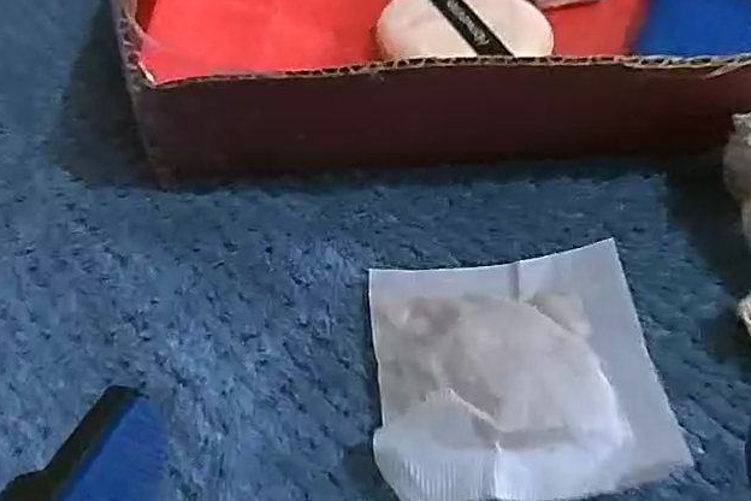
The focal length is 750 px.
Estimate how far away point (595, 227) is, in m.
0.183
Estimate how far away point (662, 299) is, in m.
0.168
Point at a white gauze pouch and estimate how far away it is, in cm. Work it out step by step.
Pixel: (520, 385)
Endpoints: (381, 397), (651, 361)
Span in the image = sqrt((651 - 381)^2 + (397 - 361)^2) = 272 px
True span ≈ 5.4 cm
Distance from the camera = focal length * true span / span in the image = 750 * 5.4 / 272 = 14.9 cm
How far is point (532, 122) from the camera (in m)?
0.181
